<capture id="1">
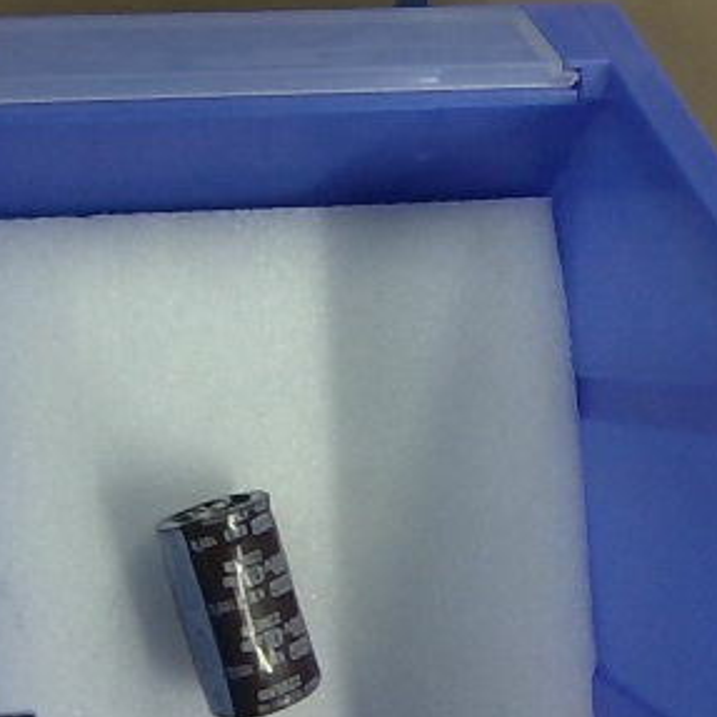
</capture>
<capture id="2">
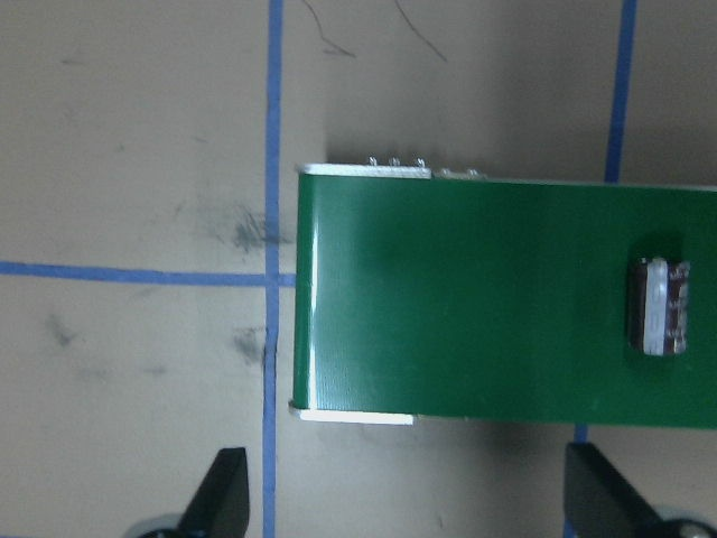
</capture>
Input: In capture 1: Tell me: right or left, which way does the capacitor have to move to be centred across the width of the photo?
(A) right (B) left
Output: (A)
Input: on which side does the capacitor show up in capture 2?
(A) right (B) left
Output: (A)
